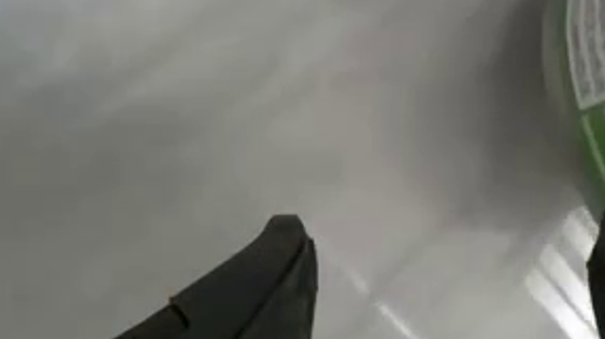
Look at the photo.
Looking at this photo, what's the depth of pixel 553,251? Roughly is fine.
Roughly 0.16 meters
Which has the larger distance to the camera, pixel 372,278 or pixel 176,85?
Pixel 372,278
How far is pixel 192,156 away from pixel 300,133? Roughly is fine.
Roughly 0.02 meters
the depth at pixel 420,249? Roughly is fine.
Roughly 0.15 meters
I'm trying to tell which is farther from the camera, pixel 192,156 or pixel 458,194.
Pixel 458,194
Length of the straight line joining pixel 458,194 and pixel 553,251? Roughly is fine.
Roughly 0.04 meters
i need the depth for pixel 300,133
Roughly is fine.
Roughly 0.13 meters
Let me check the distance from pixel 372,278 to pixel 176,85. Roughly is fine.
Roughly 0.06 meters
